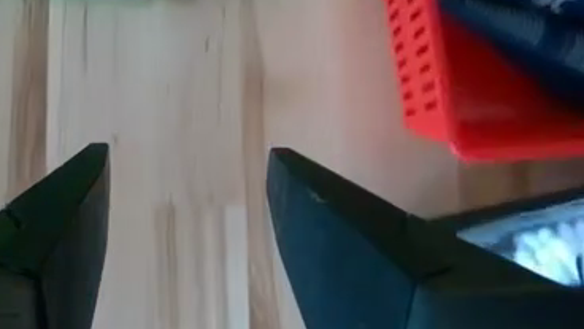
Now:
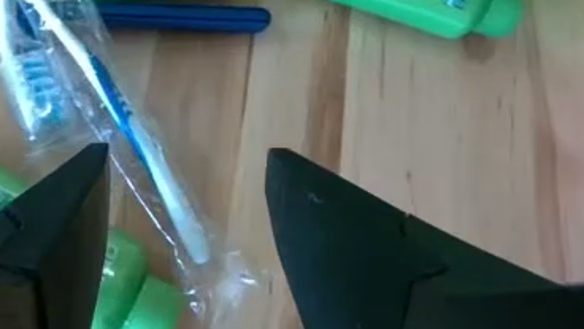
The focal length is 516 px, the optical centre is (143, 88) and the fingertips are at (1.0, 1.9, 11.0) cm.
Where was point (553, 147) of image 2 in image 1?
[261, 76]
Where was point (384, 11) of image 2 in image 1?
out of view
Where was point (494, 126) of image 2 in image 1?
[201, 68]
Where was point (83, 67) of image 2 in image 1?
out of view
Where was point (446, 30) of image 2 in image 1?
out of view
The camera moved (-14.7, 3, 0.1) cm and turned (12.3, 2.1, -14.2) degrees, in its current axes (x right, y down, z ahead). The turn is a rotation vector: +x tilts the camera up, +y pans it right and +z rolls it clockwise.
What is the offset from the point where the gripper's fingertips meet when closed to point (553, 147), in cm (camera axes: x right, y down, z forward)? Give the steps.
Same point in image 1: (261, 76)
Lens distortion: small
Without the rotation = (261, 76) rotated by (-12.3, -2.1, 14.2) degrees = (229, 214)
Disparity in x = 229 − 553 = -324 px
Pixels from centre = 229 − 143 = 86 px
Depth = (focal length × move right − pixels from centre × move ahead) ÷ disparity = (516 × (-14.7) − 86 × 0.1) ÷ (-324) = (-7585.2 − 8.6) ÷ (-324) = -7593.8 ÷ (-324) = 23.4 cm
Right of the camera ≈ 18.9 cm
Down from the camera ≈ 2.7 cm
From the fingertips = (right, down, depth) − fingertips = (18.9, 2.7, 23.4) − (1.0, 1.9, 11.0) = (17.9, 0.8, 12.4) cm
If I closed now, would that point be between the fingertips? no
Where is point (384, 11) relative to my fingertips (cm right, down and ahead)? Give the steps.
Same point in image 1: out of view, so can't triangulate
Depth ≈ 23.7 cm
Right of the camera = (x − centre x) × depth ÷ focal length = (384 − 143) × 23.7 ÷ 516 = 11.1 cm
Down from the camera = (y − centre y) × depth ÷ focal length = (11 − 88) × 23.7 ÷ 516 = -3.5 cm
From the fingertips = (right, down, depth) − fingertips = (11.1, -3.5, 23.7) − (1.0, 1.9, 11.0) = (10.1, -5.4, 12.7) cm
If I closed now, would that point be between the fingertips? no
